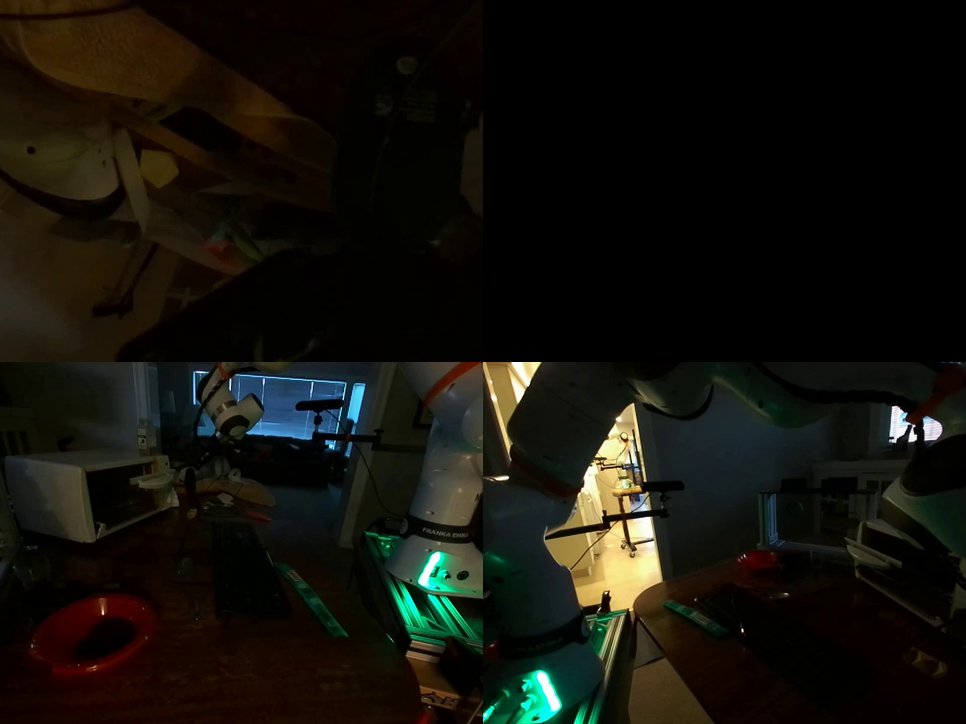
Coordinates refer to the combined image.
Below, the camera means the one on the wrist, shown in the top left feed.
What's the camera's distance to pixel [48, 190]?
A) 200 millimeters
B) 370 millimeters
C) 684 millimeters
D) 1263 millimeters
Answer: B
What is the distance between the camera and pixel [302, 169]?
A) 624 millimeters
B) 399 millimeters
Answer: B
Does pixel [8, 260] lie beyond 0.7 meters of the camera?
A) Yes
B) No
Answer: A
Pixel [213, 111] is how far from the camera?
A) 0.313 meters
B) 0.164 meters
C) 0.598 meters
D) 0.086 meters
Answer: A
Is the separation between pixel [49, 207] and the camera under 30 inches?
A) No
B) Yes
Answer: B
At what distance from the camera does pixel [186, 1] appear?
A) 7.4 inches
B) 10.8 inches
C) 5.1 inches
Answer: B
